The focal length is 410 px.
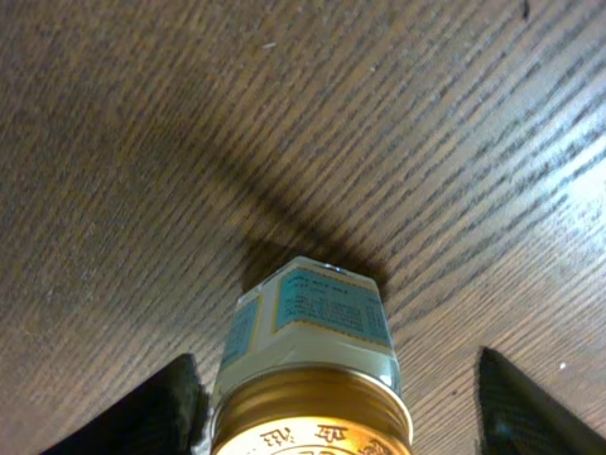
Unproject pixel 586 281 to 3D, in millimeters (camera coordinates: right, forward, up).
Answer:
(83, 115, -16)

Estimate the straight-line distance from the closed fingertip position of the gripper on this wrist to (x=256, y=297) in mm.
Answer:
26

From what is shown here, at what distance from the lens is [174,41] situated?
9.2 cm

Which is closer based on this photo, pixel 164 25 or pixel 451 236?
pixel 164 25

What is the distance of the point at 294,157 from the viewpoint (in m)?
0.102

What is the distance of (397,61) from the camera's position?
0.092 meters

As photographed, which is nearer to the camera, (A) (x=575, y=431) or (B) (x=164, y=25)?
(A) (x=575, y=431)

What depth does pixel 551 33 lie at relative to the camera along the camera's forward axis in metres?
0.089

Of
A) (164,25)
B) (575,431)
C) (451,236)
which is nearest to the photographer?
(575,431)

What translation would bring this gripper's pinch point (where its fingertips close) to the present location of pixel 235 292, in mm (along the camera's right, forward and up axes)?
(-23, 24, 16)

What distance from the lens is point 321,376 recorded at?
0.075 m

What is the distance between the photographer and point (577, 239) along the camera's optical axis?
110 mm

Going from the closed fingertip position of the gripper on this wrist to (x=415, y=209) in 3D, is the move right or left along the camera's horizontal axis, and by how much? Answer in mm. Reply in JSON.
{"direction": "right", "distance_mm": 26}

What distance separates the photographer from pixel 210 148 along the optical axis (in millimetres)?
102

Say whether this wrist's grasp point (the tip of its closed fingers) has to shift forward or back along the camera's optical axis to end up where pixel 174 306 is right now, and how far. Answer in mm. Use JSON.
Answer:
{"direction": "forward", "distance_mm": 26}

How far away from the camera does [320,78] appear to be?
3.71 inches

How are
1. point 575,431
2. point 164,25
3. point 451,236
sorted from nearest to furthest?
1. point 575,431
2. point 164,25
3. point 451,236

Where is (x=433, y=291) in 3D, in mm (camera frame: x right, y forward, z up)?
(38, 118, -19)

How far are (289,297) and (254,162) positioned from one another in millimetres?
34

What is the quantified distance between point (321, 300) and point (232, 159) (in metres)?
0.041

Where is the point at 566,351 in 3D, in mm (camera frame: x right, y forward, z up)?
(84, 127, -40)

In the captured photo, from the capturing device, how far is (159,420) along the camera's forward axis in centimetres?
7.4

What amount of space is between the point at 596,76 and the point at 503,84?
0.073 ft

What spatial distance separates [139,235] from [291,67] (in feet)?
0.195

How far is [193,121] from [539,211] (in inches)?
3.64

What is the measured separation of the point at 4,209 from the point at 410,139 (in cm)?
10.6
